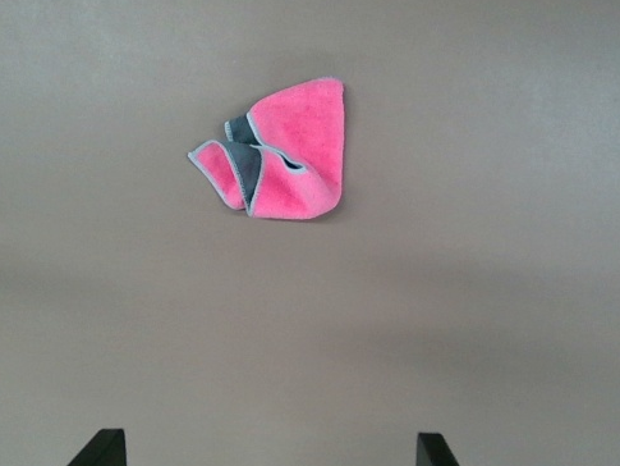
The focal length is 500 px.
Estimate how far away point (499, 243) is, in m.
0.58
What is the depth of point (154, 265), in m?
0.58
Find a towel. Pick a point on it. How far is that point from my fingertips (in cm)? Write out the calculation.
Where the fingertips would meet: at (276, 442), depth ~ 16.4 cm
Towel: at (275, 169), depth ~ 52.3 cm
Ahead = object depth - fingertip depth = 52.3 - 16.4 = 35.9 cm
Right of the fingertips ~ -2.4 cm
Down from the fingertips ~ -15.7 cm
Distance = sqrt(ahead**2 + right**2 + down**2) = sqrt(35.9**2 + (-2.4)**2 + (-15.7)**2) = 39.3 cm
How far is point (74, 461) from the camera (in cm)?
12.6
